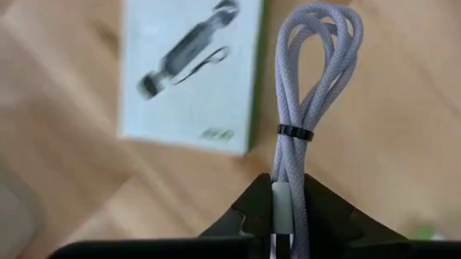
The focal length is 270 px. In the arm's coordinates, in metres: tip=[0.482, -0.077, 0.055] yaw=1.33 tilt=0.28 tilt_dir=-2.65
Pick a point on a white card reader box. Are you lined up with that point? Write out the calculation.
White card reader box: pixel (194, 65)
Going straight down, the gripper lands at: (290, 188)
Gap right in the picture ~ -0.059 m
Gap up in the picture ~ 0.057 m
Picture right, in the arm's axes = (cos(yaw), sin(yaw)) = (cos(1.33), sin(1.33)) = (0.238, 0.971)
Picture up, in the arm's axes = (-sin(yaw), cos(yaw)) = (-0.971, 0.238)
Move = gap right * picture right + gap up * picture up = -0.059 * (0.238, 0.971) + 0.057 * (-0.971, 0.238) = (-0.069, -0.044) m
Target = tip + move = (0.482, -0.077) + (-0.069, -0.044) = (0.413, -0.121) m
Distance to move = sqrt((-0.069)**2 + (-0.044)**2) = 0.082 m
Lined up (within 0.02 m)? 0.082 >= 0.02, so no
